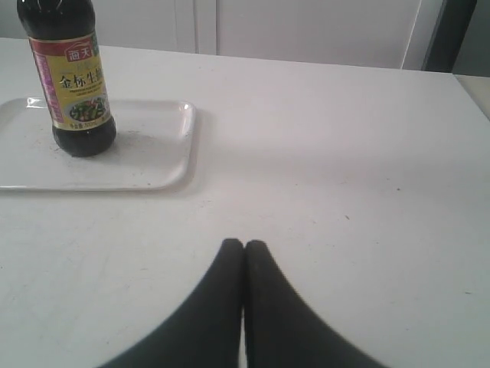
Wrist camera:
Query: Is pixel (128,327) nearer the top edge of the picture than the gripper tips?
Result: No.
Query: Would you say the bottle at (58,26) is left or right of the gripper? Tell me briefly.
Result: Confirmed: left.
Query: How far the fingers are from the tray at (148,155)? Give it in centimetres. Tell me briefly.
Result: The gap is 34.1 centimetres.
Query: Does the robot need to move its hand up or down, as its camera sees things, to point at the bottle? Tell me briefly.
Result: Up from the camera's view.
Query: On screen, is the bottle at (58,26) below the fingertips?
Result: No.
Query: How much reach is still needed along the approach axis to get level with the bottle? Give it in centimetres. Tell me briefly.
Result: 27.1 centimetres or so.
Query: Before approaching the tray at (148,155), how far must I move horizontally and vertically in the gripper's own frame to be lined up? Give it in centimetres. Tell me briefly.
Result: Shift 10.7 centimetres to the left and 6.8 centimetres down.
